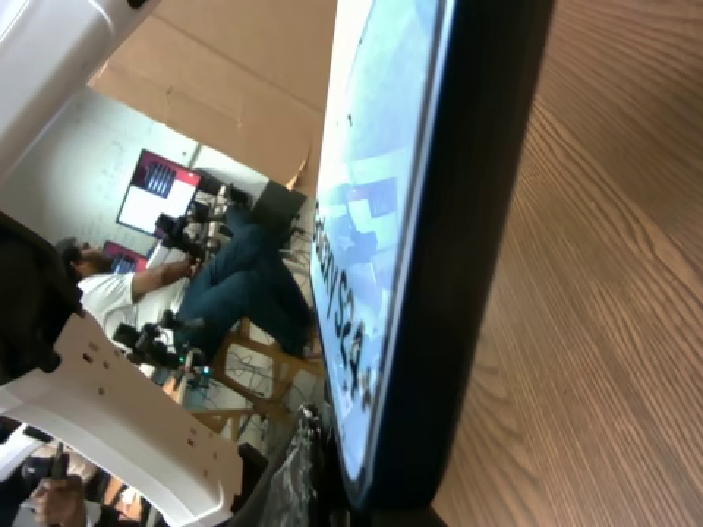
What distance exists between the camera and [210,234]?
3.011 meters

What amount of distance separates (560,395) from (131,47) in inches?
27.82

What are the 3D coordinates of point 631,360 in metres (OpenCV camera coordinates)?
(0.175, 0.061, 0.293)

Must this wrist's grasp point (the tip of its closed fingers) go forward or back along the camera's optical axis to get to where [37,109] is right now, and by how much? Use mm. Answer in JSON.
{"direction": "forward", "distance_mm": 101}

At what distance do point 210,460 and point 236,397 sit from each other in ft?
7.530

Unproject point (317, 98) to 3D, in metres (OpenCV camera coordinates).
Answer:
(-0.053, -0.257, 0.738)

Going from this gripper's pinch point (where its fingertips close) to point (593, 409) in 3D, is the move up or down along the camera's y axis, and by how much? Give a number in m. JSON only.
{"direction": "down", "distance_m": 0.059}

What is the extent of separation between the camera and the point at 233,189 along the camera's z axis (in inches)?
137.48

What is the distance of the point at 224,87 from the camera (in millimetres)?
719

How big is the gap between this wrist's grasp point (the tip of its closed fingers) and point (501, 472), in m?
0.300

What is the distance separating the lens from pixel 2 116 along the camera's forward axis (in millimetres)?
193

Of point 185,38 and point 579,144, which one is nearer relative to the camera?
point 579,144

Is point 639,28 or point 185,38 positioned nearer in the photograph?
point 639,28

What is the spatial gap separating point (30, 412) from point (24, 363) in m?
0.032

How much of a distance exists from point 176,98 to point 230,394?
205.9cm

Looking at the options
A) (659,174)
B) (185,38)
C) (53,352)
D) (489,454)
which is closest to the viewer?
(53,352)

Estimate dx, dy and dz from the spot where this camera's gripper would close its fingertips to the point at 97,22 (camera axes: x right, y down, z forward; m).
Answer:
(-0.097, -0.126, 0.084)

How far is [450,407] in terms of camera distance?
6.0cm

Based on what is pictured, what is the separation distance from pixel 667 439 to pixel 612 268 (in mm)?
118

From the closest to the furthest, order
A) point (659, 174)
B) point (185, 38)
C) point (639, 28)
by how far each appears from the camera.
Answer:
point (659, 174) < point (639, 28) < point (185, 38)

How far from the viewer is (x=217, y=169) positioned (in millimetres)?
3438

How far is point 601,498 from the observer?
277mm

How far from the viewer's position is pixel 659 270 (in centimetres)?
30.0

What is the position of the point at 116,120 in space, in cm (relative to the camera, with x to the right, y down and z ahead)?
(-161.7, -98.4, 325.5)

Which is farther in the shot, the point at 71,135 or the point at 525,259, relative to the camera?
the point at 71,135

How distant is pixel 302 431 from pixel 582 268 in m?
0.327

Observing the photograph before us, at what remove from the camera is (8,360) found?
9.91 inches
